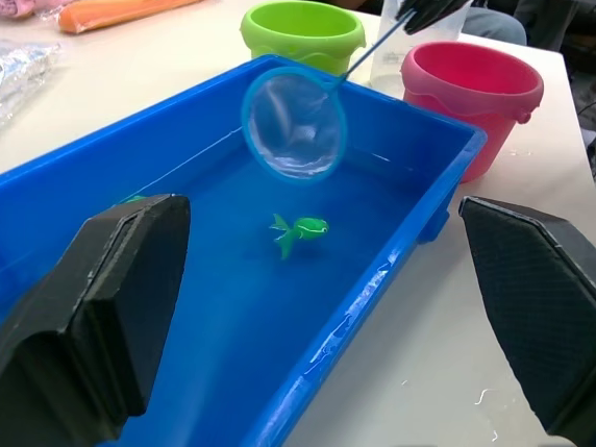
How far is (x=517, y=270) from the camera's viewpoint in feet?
0.248

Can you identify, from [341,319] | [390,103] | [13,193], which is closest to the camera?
[341,319]

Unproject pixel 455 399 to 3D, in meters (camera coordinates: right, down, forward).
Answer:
(0.078, 0.087, 0.197)

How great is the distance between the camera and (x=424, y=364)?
0.211 metres

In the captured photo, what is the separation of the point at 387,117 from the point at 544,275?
0.788 feet

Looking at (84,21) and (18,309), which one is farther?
(84,21)

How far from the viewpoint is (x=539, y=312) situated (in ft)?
0.227

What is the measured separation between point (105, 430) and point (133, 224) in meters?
0.034

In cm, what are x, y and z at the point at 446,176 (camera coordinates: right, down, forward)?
(8.3, -2.6, 22.7)

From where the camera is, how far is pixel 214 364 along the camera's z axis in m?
0.200

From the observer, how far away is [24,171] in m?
0.209

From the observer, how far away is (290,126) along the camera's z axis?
0.919ft

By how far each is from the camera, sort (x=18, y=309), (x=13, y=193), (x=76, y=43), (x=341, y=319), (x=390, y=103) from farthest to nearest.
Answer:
1. (x=76, y=43)
2. (x=390, y=103)
3. (x=13, y=193)
4. (x=341, y=319)
5. (x=18, y=309)

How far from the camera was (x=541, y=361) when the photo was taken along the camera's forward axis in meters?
0.069

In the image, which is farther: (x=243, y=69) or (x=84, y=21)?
(x=84, y=21)

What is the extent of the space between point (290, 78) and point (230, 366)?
0.590ft

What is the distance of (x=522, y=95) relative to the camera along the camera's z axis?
0.292 metres

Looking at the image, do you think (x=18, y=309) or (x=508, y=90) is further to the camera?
(x=508, y=90)

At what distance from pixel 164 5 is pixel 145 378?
696 mm

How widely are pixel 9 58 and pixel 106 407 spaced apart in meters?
0.507

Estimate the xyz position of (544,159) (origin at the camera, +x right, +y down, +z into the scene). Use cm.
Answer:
(24.2, -6.2, 39.6)

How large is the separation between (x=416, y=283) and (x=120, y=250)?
0.216 meters

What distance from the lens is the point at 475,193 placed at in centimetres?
34.5
